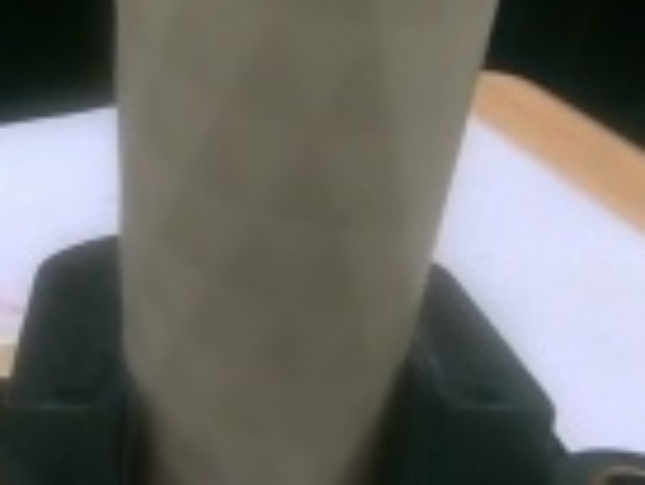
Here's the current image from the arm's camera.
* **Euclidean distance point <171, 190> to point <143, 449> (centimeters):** 2.7
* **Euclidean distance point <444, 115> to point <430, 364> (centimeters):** 2.3
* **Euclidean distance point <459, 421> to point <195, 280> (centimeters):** 2.3
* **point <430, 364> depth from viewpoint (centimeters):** 8.4
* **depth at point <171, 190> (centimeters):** 7.0
